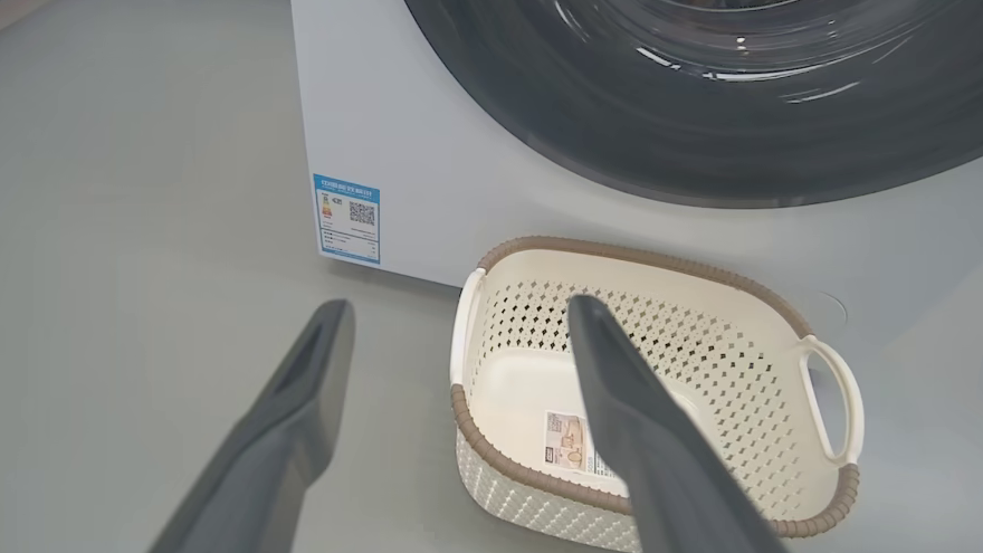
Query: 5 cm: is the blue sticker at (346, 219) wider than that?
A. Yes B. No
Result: A
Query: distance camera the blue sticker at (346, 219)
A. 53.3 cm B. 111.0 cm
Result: A
